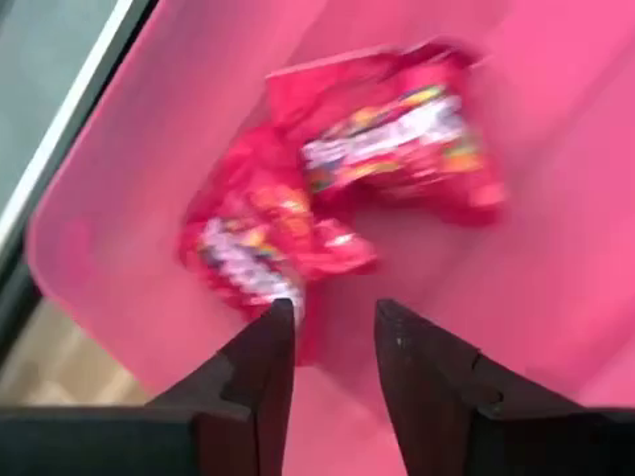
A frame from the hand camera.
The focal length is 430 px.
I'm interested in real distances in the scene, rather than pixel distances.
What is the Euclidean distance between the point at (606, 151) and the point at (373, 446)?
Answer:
~14.1 cm
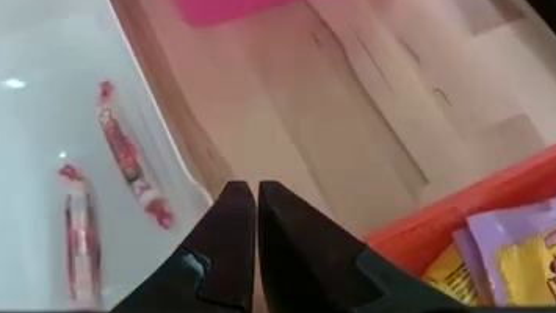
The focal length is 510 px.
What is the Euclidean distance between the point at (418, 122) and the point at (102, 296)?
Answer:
~19.4 cm
